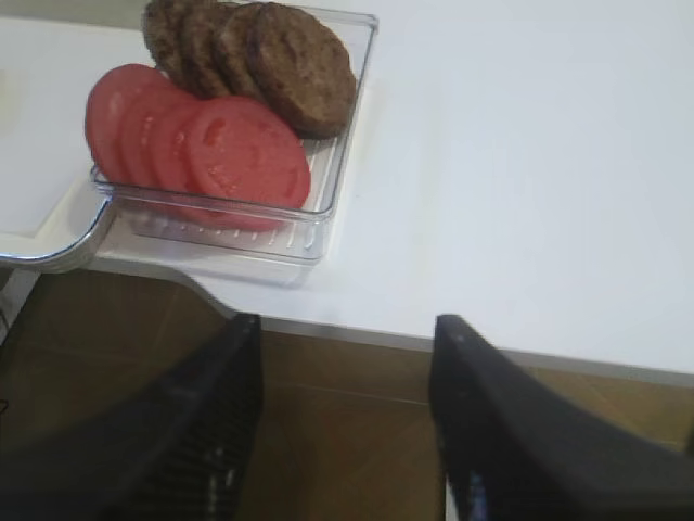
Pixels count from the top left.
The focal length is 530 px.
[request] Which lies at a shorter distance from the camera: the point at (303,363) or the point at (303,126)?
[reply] In the depth comparison of the point at (303,363) and the point at (303,126), the closer one is the point at (303,126).
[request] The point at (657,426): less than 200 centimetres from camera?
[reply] yep
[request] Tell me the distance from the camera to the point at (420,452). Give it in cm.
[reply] The range from the camera to the point at (420,452) is 98.6 centimetres.
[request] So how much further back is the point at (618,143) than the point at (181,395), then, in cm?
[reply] The extra depth of the point at (618,143) over the point at (181,395) is 30.8 centimetres.
